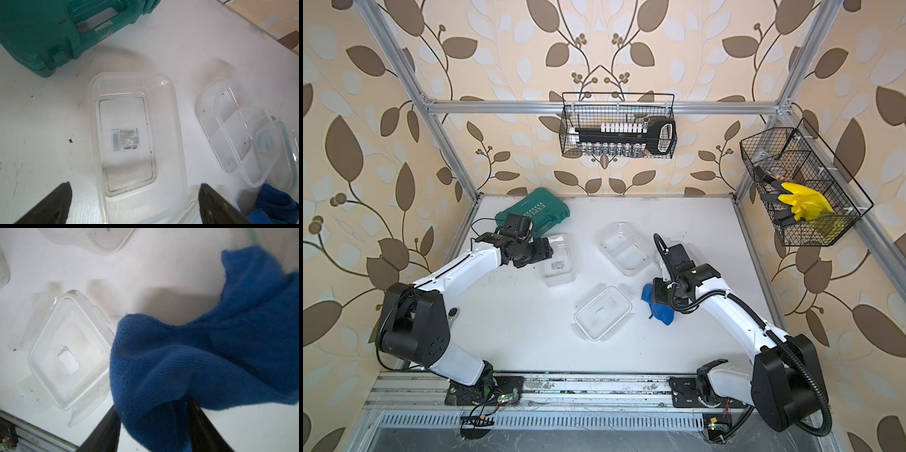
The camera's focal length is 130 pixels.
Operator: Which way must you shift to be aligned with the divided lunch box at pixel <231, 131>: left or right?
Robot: right
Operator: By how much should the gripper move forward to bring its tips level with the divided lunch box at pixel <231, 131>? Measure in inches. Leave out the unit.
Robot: 8.0
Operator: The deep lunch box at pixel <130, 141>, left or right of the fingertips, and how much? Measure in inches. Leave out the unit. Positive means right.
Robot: -0.3
